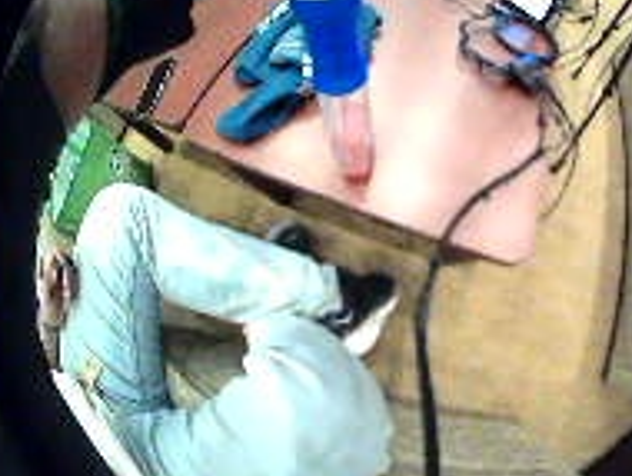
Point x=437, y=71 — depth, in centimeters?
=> 33 cm
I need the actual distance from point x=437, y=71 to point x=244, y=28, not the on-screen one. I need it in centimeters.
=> 43 cm
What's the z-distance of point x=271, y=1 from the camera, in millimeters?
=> 432 mm
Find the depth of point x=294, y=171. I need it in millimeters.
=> 374 mm
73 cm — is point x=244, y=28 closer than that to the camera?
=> yep
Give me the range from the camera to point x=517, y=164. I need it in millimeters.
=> 293 mm
